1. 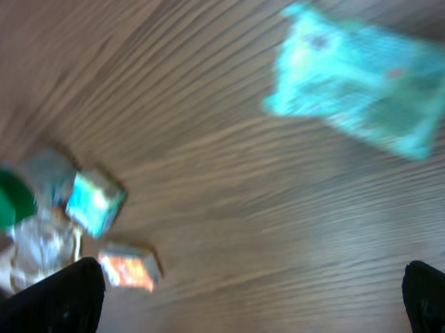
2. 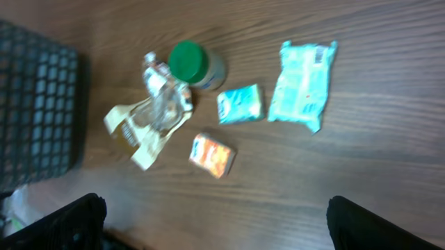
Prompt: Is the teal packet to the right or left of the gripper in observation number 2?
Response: right

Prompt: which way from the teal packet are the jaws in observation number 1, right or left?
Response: left

